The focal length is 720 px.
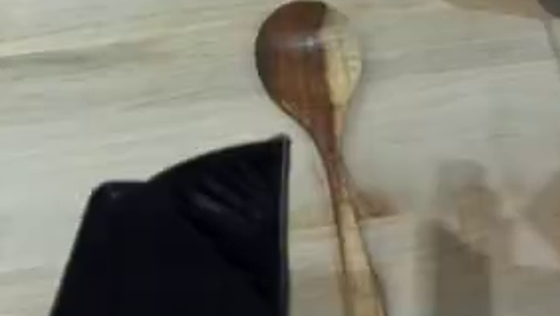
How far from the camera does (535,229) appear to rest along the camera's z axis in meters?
0.466

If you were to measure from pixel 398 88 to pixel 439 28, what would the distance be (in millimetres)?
54

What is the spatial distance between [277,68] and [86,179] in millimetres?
138

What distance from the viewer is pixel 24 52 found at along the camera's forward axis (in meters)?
0.469

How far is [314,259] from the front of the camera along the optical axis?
452 mm

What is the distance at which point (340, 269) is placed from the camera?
45.1 centimetres

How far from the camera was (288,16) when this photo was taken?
466 millimetres

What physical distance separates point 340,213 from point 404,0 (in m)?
0.157

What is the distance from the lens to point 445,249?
46.0 centimetres

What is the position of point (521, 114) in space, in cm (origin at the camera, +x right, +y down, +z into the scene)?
(16.3, -3.0, 48.3)

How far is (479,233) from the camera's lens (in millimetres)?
463

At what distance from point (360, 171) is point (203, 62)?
125mm

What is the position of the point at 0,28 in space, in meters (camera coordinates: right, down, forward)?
(-0.183, -0.085, 0.471)

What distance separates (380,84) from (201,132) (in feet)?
0.404

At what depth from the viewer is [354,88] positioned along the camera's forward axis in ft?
1.569

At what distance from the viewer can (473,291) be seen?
455mm

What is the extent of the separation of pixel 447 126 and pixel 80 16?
0.254 meters

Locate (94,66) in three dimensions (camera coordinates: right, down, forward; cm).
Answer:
(-12.1, -6.0, 47.0)
